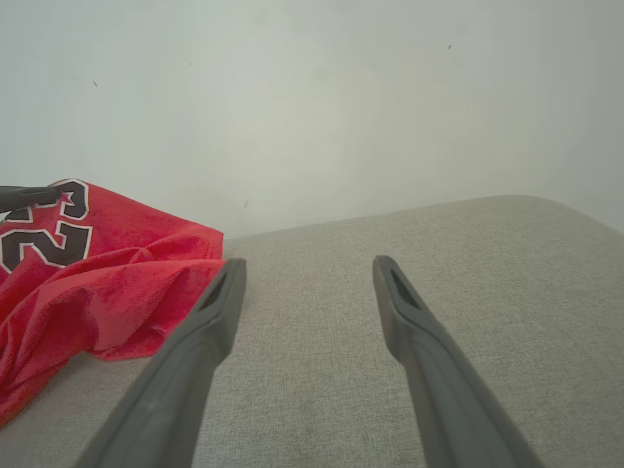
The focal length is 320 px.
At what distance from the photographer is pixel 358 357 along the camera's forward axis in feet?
0.743

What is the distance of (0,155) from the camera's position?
577 mm

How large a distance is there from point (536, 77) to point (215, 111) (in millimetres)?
519

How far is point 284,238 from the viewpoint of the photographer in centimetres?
43.1

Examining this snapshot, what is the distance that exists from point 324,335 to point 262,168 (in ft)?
1.299

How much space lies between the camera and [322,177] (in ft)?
1.917

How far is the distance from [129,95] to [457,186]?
581mm

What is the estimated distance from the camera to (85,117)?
1.808 feet

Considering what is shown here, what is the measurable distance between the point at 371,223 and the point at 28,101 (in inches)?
23.61

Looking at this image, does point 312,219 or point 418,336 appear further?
point 312,219

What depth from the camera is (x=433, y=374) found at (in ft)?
0.221

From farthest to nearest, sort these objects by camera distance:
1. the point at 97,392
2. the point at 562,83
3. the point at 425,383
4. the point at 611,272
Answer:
the point at 562,83
the point at 611,272
the point at 97,392
the point at 425,383

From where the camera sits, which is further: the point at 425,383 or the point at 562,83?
the point at 562,83

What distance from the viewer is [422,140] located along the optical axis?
0.553m

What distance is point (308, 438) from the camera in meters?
0.180

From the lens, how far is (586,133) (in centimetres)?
53.6

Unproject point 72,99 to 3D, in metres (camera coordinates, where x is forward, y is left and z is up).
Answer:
(0.540, 0.393, 0.221)

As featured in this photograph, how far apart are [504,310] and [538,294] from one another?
38 millimetres

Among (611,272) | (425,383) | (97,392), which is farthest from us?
(611,272)

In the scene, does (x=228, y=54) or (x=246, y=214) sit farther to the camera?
(x=246, y=214)

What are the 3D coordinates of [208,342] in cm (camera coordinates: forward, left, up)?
(8.1, 2.6, -2.8)

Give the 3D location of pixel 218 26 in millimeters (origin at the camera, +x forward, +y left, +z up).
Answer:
(498, 139, 308)

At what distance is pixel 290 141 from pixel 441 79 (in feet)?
0.854
